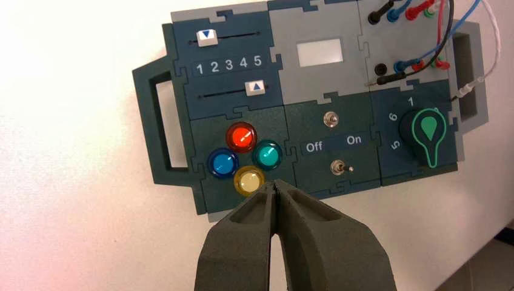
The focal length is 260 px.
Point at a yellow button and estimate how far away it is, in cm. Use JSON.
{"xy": [249, 179], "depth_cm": 27.7}
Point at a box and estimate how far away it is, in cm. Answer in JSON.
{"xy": [314, 121], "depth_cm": 29.1}
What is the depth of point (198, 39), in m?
0.26
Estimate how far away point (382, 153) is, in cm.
30.3
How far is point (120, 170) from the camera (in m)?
0.35
